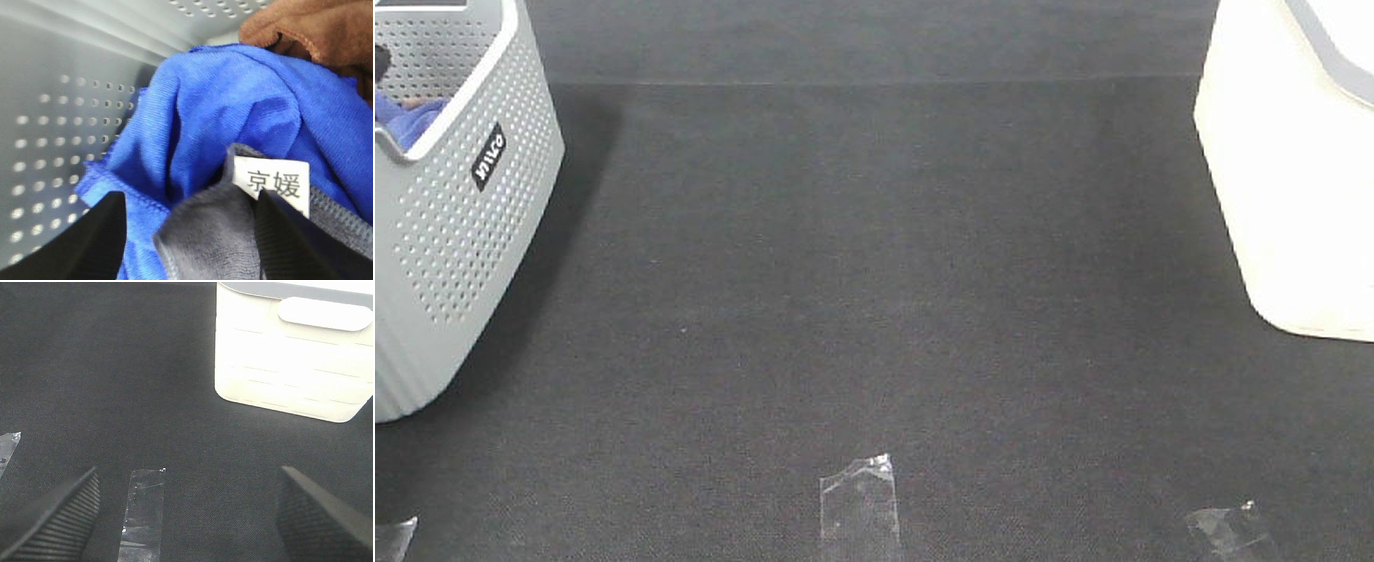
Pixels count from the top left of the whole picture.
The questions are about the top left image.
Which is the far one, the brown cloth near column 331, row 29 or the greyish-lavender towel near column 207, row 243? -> brown cloth
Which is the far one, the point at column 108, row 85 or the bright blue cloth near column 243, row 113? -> point at column 108, row 85
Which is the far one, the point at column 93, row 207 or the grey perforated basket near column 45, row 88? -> grey perforated basket near column 45, row 88
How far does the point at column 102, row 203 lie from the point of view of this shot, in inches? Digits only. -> 4.1
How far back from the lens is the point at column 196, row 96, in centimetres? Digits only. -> 16.8
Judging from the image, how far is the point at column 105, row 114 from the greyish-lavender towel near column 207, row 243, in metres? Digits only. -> 0.093
